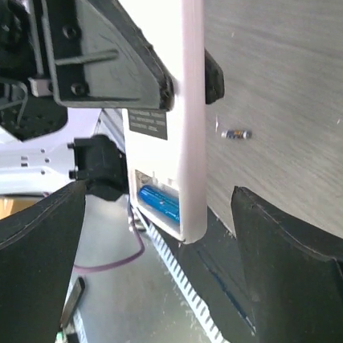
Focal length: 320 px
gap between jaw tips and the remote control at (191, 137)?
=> about 3.5 centimeters
